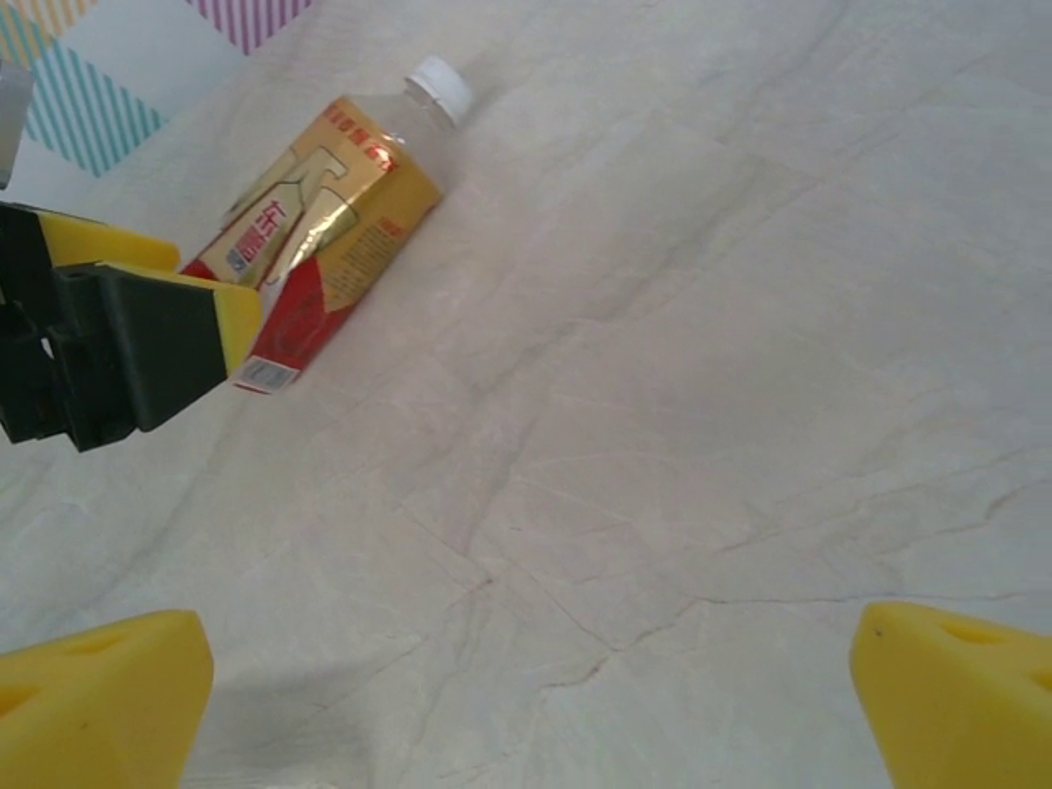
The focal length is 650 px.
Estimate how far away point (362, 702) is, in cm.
27.0
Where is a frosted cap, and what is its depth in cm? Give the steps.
Position in the image: (436, 78)
Edge pixels: (419, 64), (469, 110)
Span in the image = sqrt((469 - 419)**2 + (110 - 64)**2) = 68 px
Physical span ~ 3.0 cm
Depth = focal length * physical span / span in the image = 650 * 3.0 / 68 = 28.7 cm
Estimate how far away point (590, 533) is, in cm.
24.6
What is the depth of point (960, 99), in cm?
23.0
